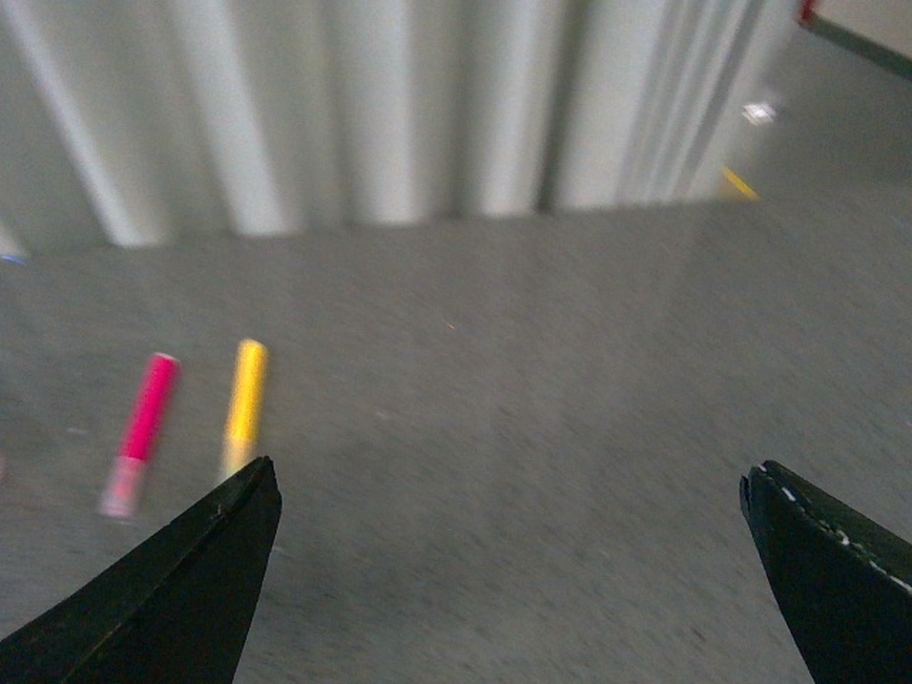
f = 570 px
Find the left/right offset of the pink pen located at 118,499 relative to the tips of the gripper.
Taken left-right from the claw, the pink pen located at 118,499 is located 23.1 cm left.
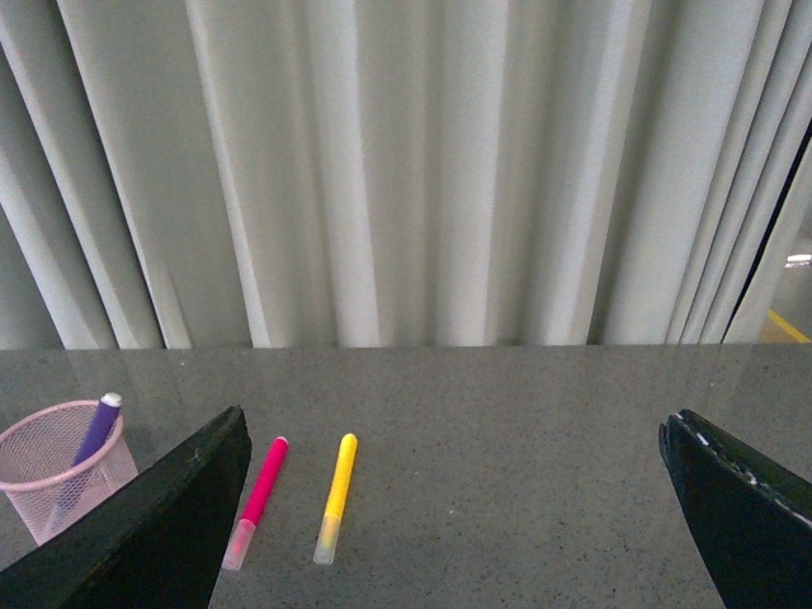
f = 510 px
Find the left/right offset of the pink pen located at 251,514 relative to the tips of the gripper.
Taken left-right from the claw, the pink pen located at 251,514 is located 13.8 cm left.
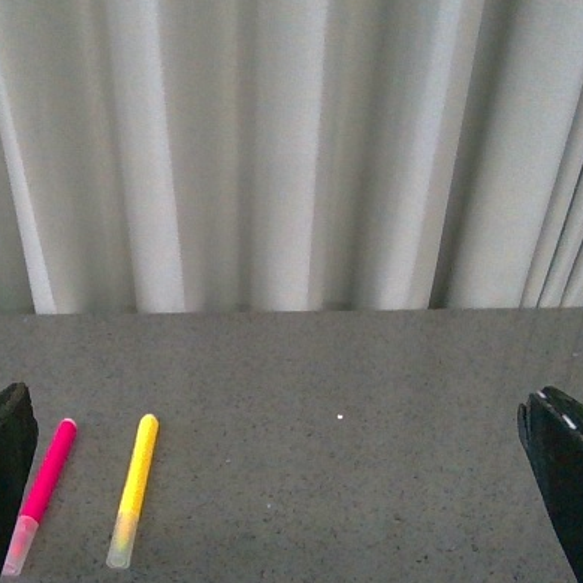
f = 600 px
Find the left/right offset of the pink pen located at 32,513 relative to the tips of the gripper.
Taken left-right from the claw, the pink pen located at 32,513 is located 14.1 cm left.
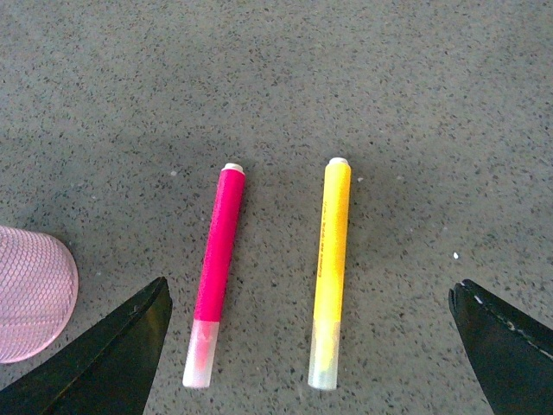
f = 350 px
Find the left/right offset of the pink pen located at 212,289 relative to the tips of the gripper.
Taken left-right from the claw, the pink pen located at 212,289 is located 4.5 cm left.
